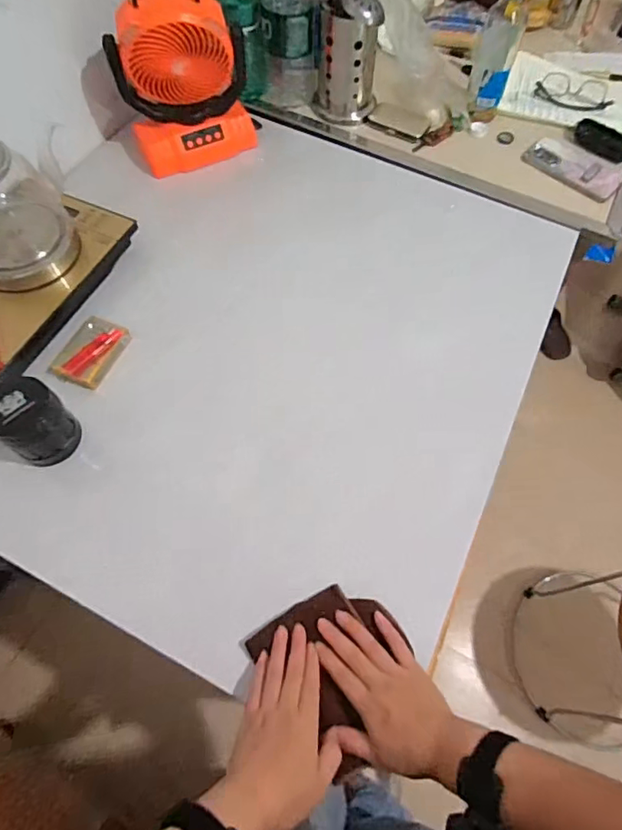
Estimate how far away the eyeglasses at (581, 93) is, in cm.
96.1
